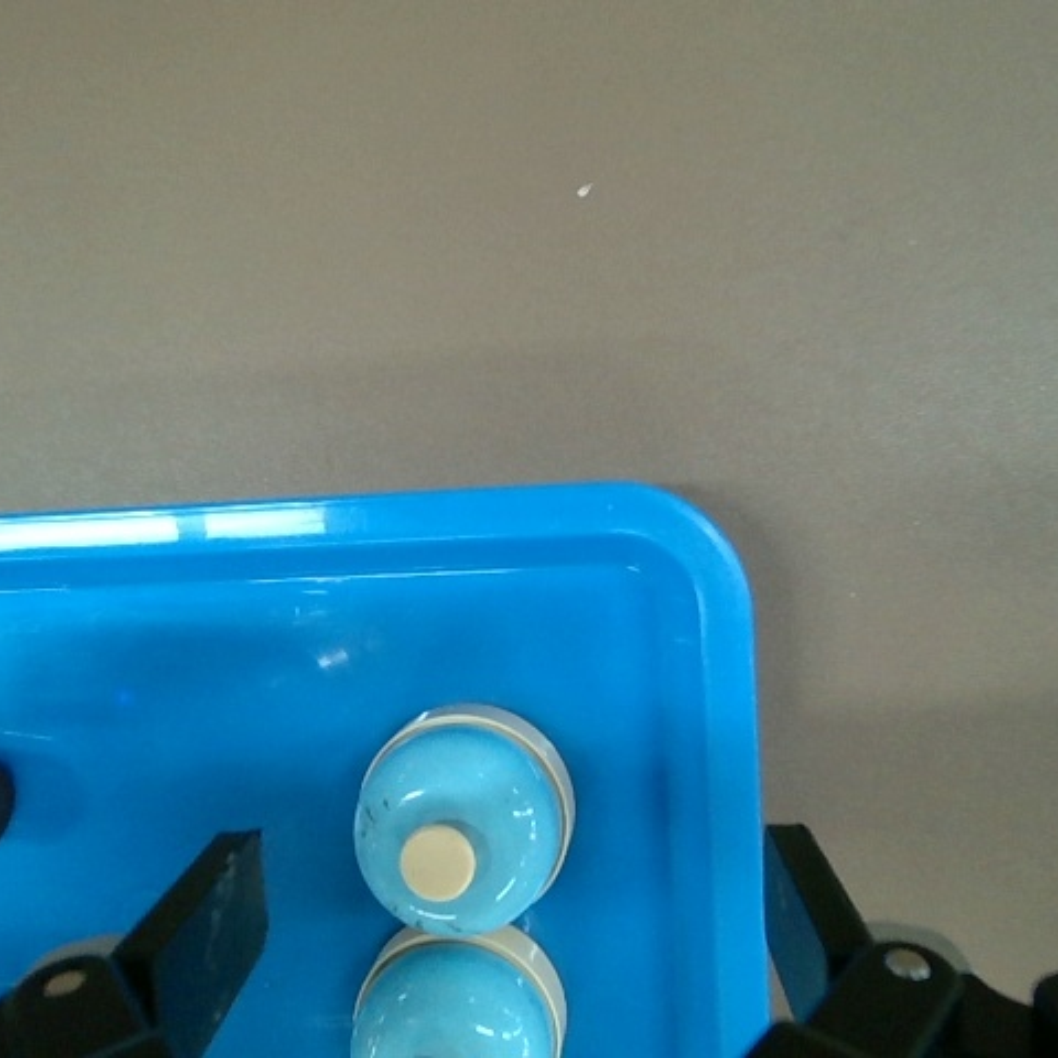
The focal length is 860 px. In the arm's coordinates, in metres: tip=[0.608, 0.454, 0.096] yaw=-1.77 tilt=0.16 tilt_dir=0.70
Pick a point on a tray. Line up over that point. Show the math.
Tray: pixel (184, 673)
Where the gripper would land: (571, 723)
Gap right in the image: about -0.124 m
Gap up in the image: about 0.014 m
Image right, in the arm's axes = (cos(yaw), sin(yaw)) = (cos(-1.77), sin(-1.77)) = (-0.198, -0.980)
Image up, in the arm's axes = (-sin(yaw), cos(yaw)) = (0.980, -0.198)
Move = gap right * image right + gap up * image up = -0.124 * (-0.198, -0.980) + 0.014 * (0.980, -0.198) = (0.038, 0.119) m
Goal = tip + move = (0.608, 0.454) + (0.038, 0.119) = (0.646, 0.573) m
Length of the move = sqrt(0.038^2 + 0.119^2) = 0.125 m
Lined up to begin with (within 0.02 m)? 0.125 >= 0.02, so no
